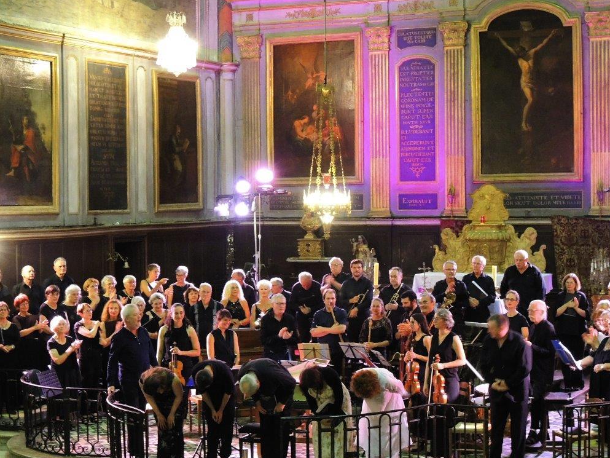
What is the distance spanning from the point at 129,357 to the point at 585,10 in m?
11.3

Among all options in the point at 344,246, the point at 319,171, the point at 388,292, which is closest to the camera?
the point at 388,292

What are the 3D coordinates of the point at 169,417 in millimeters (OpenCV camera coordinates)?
(-1213, 1686, 9443)

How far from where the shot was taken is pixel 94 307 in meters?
13.2

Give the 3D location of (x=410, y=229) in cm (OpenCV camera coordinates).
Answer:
(192, 1, 1925)

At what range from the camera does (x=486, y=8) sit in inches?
741

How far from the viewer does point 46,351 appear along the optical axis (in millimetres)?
12488

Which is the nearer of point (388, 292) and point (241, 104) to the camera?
point (388, 292)

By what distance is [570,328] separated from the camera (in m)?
12.5

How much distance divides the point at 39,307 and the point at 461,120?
8.73 m

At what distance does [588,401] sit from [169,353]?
441 cm

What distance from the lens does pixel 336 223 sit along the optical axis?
1973 cm

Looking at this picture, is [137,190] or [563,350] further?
[137,190]

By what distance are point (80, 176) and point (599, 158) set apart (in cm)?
884

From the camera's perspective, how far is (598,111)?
18.3 metres

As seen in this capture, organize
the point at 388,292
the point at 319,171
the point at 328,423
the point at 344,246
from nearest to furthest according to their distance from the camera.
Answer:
the point at 328,423 < the point at 388,292 < the point at 319,171 < the point at 344,246

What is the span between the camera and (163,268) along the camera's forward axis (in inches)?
735

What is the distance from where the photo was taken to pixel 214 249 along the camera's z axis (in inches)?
789

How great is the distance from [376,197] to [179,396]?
10.7 m

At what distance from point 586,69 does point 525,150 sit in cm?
175

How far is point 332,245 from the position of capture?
19.8 metres

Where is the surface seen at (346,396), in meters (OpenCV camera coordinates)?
(0.38, 1.51, 9.45)

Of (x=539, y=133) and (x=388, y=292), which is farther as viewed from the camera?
(x=539, y=133)
